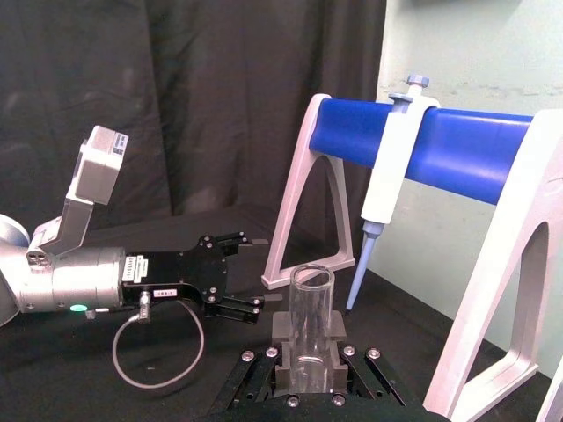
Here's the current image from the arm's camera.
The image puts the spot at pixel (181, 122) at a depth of 713 millimetres.
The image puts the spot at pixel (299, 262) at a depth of 608 millimetres.
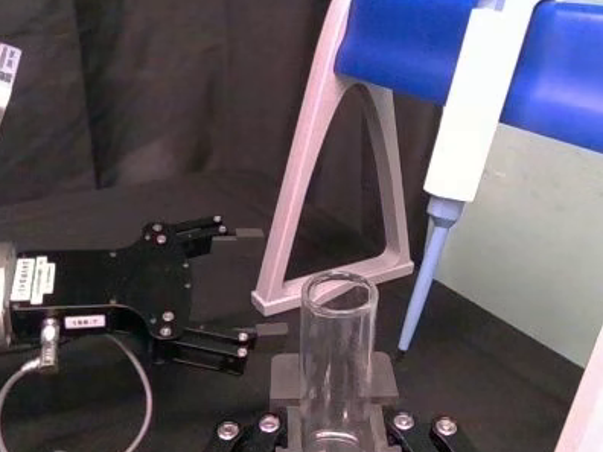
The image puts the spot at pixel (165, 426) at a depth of 403 millimetres.
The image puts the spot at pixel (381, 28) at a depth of 419 millimetres.
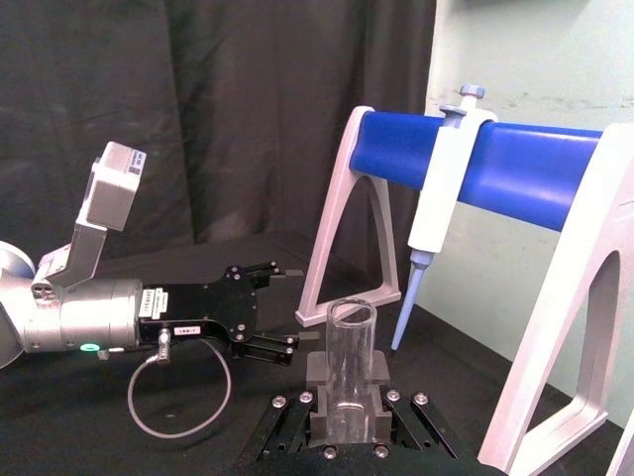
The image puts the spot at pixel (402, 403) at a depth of 139 millimetres.
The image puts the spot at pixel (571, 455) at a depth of 345 millimetres.
